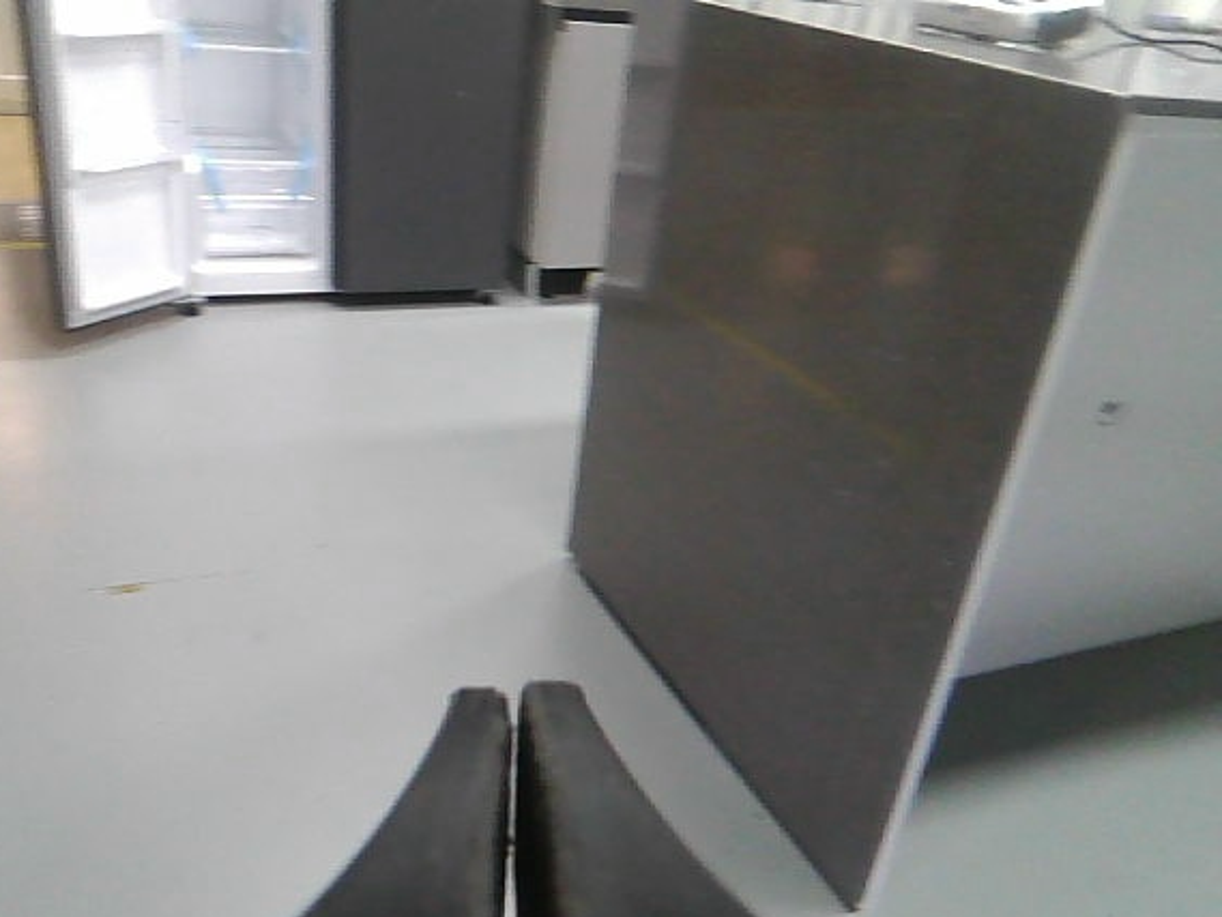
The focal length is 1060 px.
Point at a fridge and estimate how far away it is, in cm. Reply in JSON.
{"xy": [230, 138], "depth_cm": 303.9}
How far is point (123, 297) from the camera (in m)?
2.505
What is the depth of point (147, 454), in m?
2.047
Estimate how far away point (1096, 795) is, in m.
1.435
